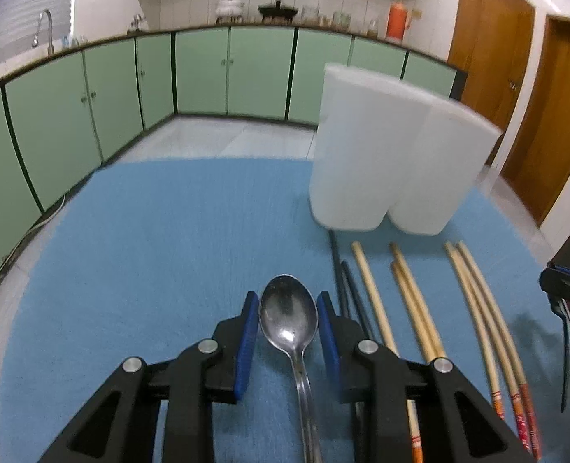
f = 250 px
[request] What's the as-the-crow-flies distance from the metal spoon at (288, 319) to the blue mat at (162, 236)? Roughly is fine. Write numbers in words.
[reply] Thirteen centimetres
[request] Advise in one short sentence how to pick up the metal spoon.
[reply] Close the gripper gently around its handle and lift it straight up.
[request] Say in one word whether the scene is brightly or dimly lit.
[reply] Brightly
[request] camera to point (421, 196) distance pls
Roughly is fine. Write numbers in words.
[reply] Twenty centimetres
[request] Distance of point (307, 323) from the lens? Roughly is fine. Write numbers in words.
[reply] Twelve centimetres
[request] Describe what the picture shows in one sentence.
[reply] A dark two-fingered gripper reaches over a blue surface holding a shiny spoon, several thin sticks and white objects, with green cabinets in the background.
[request] how far between point (421, 196) and point (192, 147)
Roughly is fine. Write numbers in words.
[reply] One hundred forty-seven centimetres
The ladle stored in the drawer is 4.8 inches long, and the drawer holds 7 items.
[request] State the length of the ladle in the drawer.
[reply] 4.8 inches
